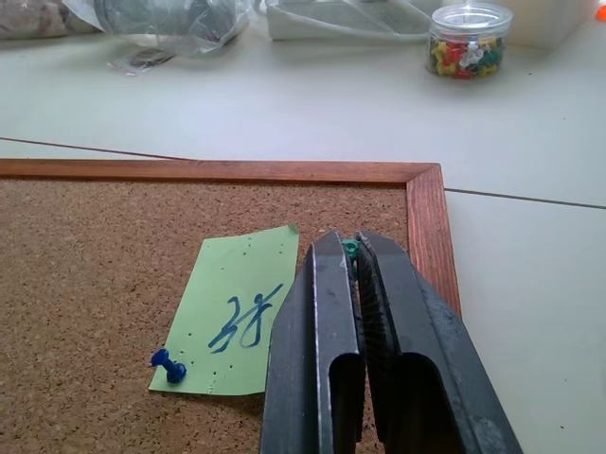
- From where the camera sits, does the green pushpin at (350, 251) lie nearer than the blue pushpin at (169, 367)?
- Yes.
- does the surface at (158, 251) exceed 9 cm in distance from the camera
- Yes.
